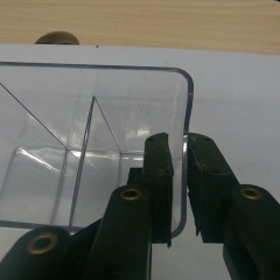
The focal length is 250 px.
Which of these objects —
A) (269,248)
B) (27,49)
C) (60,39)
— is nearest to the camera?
(269,248)

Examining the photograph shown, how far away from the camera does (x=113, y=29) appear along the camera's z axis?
0.888ft

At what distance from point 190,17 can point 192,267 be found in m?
0.242

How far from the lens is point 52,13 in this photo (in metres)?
0.286

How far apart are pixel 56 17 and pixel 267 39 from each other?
0.747 feet

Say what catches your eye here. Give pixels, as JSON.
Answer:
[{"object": "clear box", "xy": [53, 117]}]

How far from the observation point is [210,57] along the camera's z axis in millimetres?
223

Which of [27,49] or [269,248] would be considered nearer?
[269,248]

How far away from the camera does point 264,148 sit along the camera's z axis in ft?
0.616

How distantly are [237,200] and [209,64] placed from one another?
178mm

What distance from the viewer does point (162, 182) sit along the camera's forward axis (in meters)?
0.077

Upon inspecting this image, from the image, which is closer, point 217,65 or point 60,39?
point 217,65

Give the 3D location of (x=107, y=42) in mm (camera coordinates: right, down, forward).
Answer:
(-33, -101, 266)

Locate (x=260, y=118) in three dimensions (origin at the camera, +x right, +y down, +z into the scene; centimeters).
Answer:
(9.7, -1.7, 19.7)

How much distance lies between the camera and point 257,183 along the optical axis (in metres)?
0.178

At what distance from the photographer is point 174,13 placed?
0.273 m

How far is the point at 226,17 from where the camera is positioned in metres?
0.266

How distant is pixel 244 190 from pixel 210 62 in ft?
0.576
